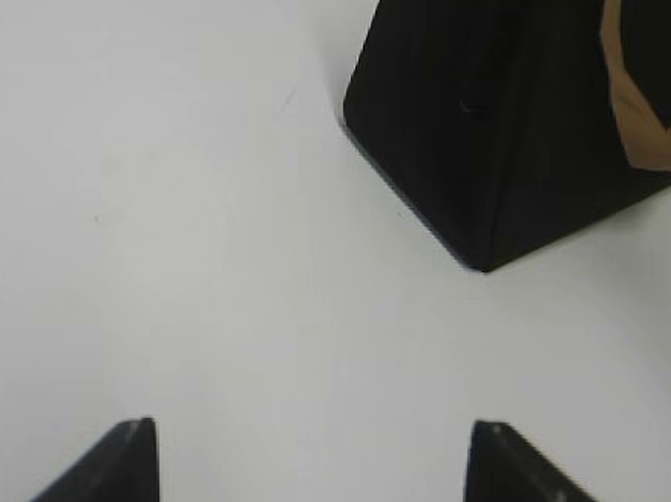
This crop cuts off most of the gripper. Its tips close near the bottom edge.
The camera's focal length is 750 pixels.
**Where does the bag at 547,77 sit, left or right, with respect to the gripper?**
right

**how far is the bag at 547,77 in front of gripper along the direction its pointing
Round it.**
28 centimeters

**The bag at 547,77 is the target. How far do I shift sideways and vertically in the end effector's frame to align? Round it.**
12 centimeters to the right, then 3 centimeters up

